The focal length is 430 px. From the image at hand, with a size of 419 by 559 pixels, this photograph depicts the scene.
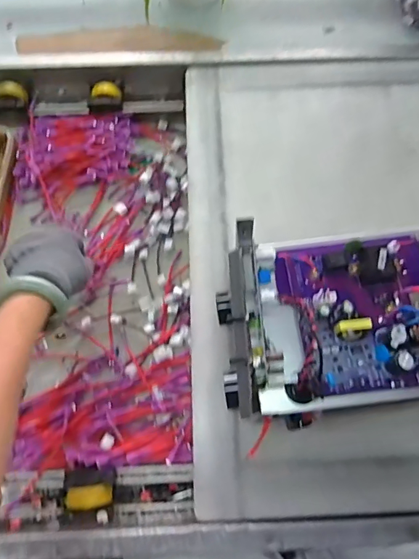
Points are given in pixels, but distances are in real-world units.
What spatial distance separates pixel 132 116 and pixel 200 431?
47.5 cm

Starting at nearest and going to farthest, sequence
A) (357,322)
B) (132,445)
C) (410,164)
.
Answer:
(357,322)
(132,445)
(410,164)

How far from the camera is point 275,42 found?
0.636 m

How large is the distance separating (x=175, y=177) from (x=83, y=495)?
429mm

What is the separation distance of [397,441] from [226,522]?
19.4 cm

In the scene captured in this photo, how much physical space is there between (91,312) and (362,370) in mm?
372

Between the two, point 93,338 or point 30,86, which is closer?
point 93,338

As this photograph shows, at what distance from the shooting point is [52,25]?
65.1 cm

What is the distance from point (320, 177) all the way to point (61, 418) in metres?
0.452

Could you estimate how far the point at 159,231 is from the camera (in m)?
0.620

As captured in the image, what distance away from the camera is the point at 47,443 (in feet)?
1.710

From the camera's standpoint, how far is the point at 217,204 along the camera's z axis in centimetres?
56.5

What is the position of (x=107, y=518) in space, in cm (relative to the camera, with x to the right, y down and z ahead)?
(-10.6, 24.5, 47.3)

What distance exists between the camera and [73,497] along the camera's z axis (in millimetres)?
482

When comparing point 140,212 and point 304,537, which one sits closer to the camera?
point 304,537

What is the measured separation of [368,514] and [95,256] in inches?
17.58

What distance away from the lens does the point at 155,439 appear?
531 mm

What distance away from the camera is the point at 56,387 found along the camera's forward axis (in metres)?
0.558

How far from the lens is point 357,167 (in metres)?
0.586

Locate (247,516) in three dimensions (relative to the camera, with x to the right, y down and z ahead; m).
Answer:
(0.039, 0.235, 0.453)

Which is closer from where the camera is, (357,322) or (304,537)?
(357,322)

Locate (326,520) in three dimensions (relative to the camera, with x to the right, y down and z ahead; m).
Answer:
(0.116, 0.233, 0.442)

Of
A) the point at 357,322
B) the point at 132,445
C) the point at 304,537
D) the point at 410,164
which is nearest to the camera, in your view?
the point at 357,322
